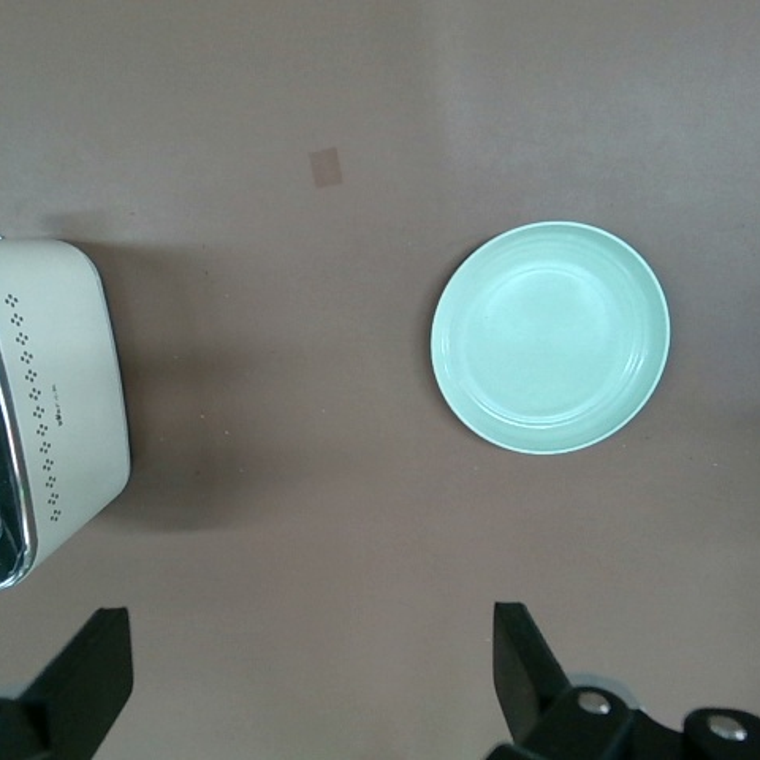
Moving straight along its axis, the tool tip reaches the level of the toaster at pixel (34, 412) after 26.4 cm.
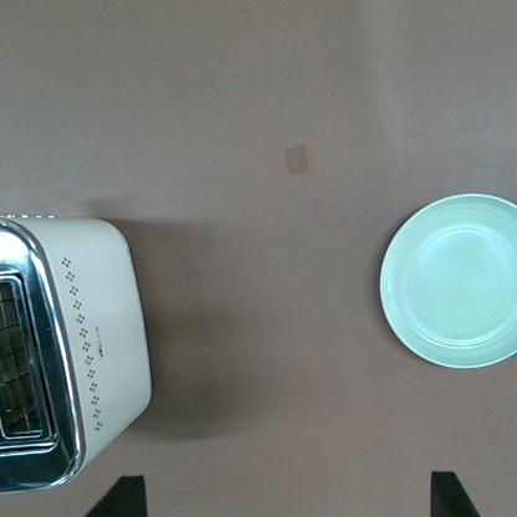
Moving straight along its axis, the tool tip reaches the level of the mint-green plate at pixel (469, 282) after 40.1 cm.
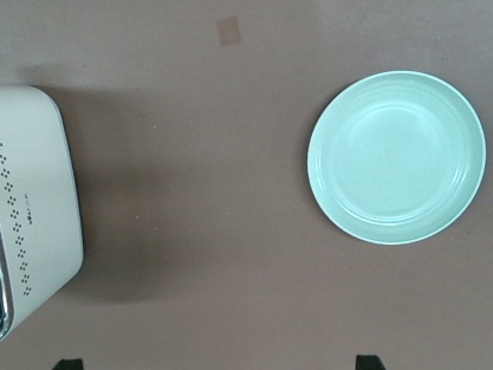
Moving straight along its axis, the tool tip reaches the level of the toaster at pixel (36, 202) after 30.7 cm.
